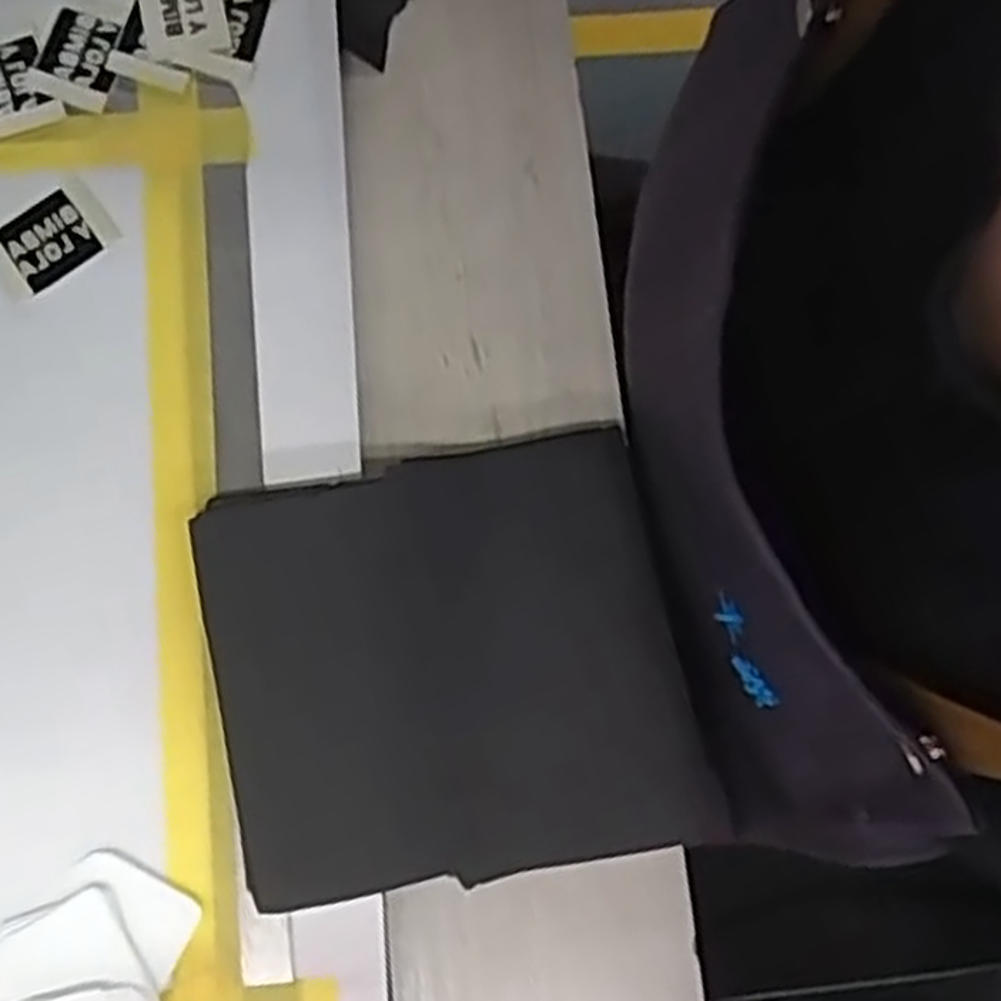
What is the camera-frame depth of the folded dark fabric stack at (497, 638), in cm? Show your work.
Opposite edges: (219, 713), (672, 634)
Real size across the view: about 16.7 cm
Size in pixels = sqrt((672 - 219)^2 + (713 - 634)^2) = 460 px
Focal length: about 1070 px
Depth = focal length * real size / size in pixels = 1070 * 16.7 / 460 = 38.8 cm
